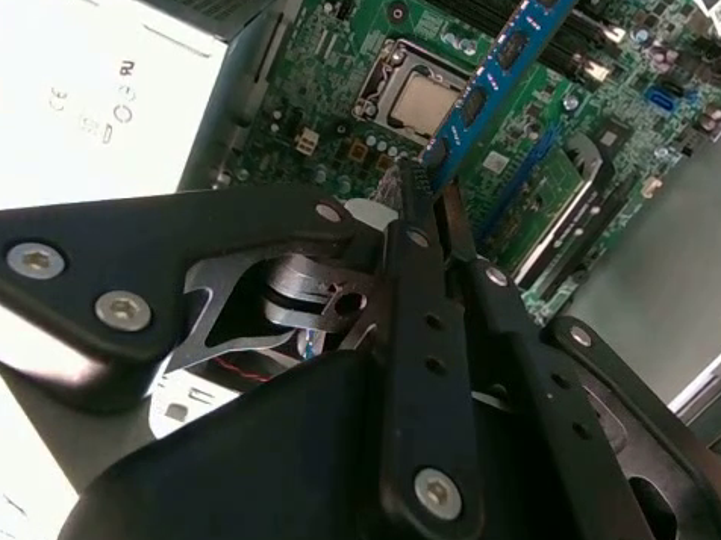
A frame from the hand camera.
the spot at pixel (686,301) depth value - 318 millimetres
range to the spot at pixel (349,12) - 323 millimetres
the spot at pixel (287,248) distance to camera - 110 millimetres
Euclidean distance the spot at pixel (393,321) to the spot at pixel (349,12) - 274 millimetres
